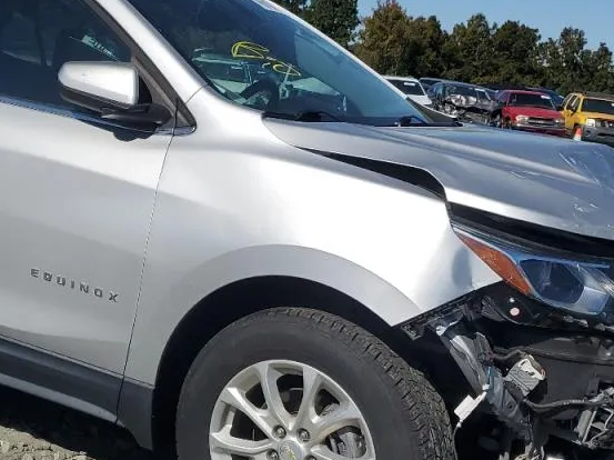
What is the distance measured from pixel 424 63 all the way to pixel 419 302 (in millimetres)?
72109

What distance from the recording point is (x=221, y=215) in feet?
11.5

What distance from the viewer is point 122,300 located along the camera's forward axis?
12.0 ft

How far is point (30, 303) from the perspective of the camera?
151 inches

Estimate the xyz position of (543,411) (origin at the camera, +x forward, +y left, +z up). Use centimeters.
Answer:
(317, -64, -49)

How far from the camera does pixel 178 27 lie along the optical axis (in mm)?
3995

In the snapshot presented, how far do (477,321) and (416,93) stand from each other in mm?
32435

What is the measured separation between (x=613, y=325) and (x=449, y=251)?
0.50m

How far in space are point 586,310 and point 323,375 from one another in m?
0.74

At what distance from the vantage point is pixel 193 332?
11.9ft

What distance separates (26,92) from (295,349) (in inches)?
56.2

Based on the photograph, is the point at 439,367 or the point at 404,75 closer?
the point at 439,367

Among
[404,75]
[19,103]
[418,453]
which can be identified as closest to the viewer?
[418,453]

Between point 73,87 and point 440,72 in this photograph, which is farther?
point 440,72

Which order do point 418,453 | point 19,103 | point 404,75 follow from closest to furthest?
point 418,453 → point 19,103 → point 404,75

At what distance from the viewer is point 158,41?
383 cm

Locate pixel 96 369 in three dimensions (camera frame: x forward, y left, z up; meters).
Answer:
(3.75, 0.70, -0.47)

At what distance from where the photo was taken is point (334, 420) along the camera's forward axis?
329 centimetres

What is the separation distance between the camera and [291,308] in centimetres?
342

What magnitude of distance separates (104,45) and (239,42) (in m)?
0.52

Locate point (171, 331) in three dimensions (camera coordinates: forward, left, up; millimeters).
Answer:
(3589, 429, -322)

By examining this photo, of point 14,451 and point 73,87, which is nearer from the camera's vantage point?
point 73,87

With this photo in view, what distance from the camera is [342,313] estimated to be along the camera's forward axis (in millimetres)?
3384
